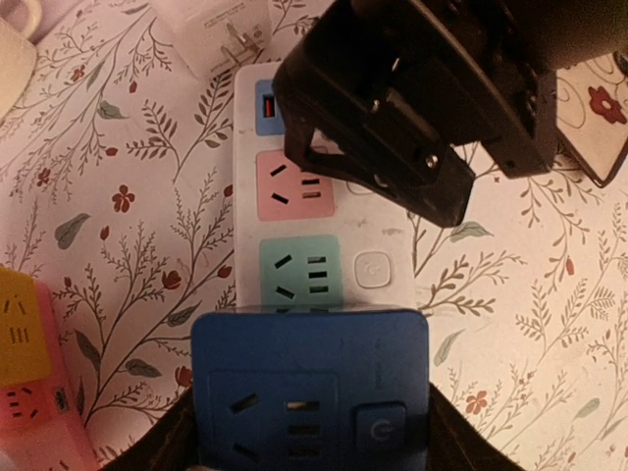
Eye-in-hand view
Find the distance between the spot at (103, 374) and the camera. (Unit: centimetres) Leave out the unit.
15.9
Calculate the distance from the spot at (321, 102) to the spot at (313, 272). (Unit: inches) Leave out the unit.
3.3
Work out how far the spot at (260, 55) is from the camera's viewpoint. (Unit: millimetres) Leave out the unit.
199
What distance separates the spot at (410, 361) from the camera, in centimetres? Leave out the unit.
7.2
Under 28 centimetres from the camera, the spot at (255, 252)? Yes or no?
yes
